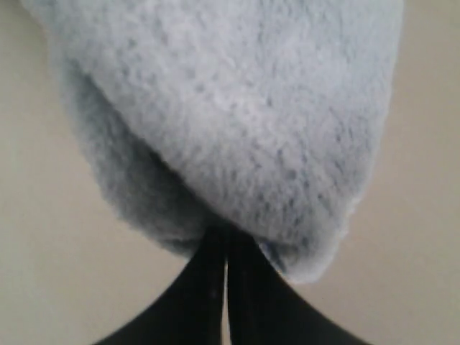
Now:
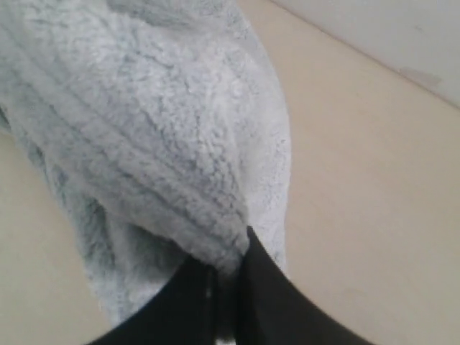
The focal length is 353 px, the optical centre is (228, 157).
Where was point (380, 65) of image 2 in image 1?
out of view
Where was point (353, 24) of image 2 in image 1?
out of view
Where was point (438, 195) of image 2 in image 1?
out of view
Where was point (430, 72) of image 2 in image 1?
out of view
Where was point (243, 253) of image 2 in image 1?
on the gripper
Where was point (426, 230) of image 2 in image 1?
out of view
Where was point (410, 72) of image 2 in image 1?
out of view
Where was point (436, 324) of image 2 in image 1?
out of view
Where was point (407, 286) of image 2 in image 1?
out of view
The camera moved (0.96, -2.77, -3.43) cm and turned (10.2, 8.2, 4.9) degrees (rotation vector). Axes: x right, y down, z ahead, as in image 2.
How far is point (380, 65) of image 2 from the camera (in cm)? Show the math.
Same point in image 1: out of view, so can't triangulate
Depth by eye ≈ 20.8 cm
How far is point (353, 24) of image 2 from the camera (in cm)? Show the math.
Same point in image 1: out of view, so can't triangulate
Depth by eye ≈ 21.4 cm
